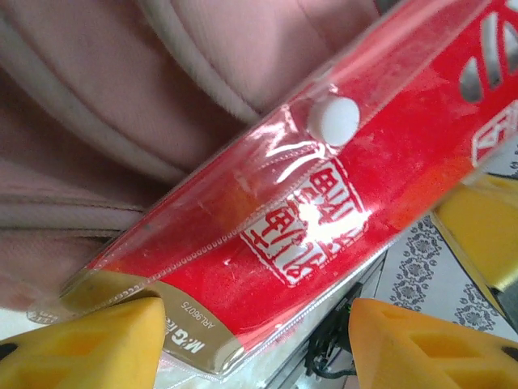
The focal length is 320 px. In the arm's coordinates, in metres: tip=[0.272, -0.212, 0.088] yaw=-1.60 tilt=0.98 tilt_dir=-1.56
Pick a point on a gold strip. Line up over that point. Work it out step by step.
Gold strip: at (198, 342)
Going straight down, the gripper lands at: (218, 294)
Error right in the picture ≈ -0.004 m
Error up in the picture ≈ -0.021 m
Picture right, in the arm's axes = (cos(yaw), sin(yaw)) = (cos(-1.60), sin(-1.60)) = (-0.029, -1.000)
Picture up, in the arm's axes = (-sin(yaw), cos(yaw)) = (1.000, -0.029)
Move = error right * picture right + error up * picture up = -0.004 * (-0.029, -1.000) + (-0.021) * (1.000, -0.029) = (-0.021, 0.005) m
Target = tip + move = (0.272, -0.212) + (-0.021, 0.005) = (0.251, -0.207) m
Length of the move = sqrt((-0.021)^2 + 0.005^2) = 0.022 m
Lined up to begin with (within 0.02 m)? 0.022 >= 0.02, so no
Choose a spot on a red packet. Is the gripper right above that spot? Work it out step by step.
Red packet: at (340, 186)
Going straight down, the gripper lands at: (218, 294)
Error right in the picture ≈ 0.032 m
Error up in the picture ≈ 0.032 m
Picture right, in the arm's axes = (cos(yaw), sin(yaw)) = (cos(-1.60), sin(-1.60)) = (-0.029, -1.000)
Picture up, in the arm's axes = (-sin(yaw), cos(yaw)) = (1.000, -0.029)
Move = error right * picture right + error up * picture up = 0.032 * (-0.029, -1.000) + 0.032 * (1.000, -0.029) = (0.031, -0.033) m
Target = tip + move = (0.272, -0.212) + (0.031, -0.033) = (0.303, -0.245) m
Length of the move = sqrt(0.031^2 + (-0.033)^2) = 0.045 m
Lined up (within 0.02 m)? 0.045 >= 0.02, so no
